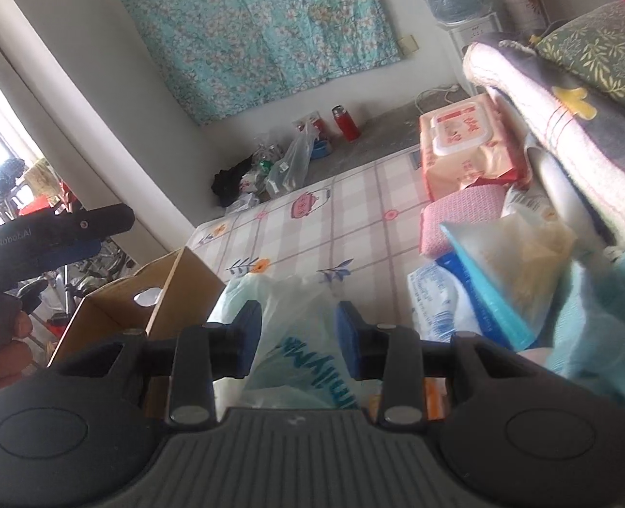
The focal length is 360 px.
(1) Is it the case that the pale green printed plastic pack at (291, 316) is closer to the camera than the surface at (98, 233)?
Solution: no
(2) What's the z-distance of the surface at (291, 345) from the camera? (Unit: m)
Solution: About 0.303 m.
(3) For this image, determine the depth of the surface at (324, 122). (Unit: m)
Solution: I'd estimate 1.907 m.
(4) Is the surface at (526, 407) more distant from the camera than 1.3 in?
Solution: yes
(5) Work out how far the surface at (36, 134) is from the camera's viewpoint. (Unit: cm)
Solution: Close to 130.1 cm.
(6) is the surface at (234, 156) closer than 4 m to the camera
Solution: yes
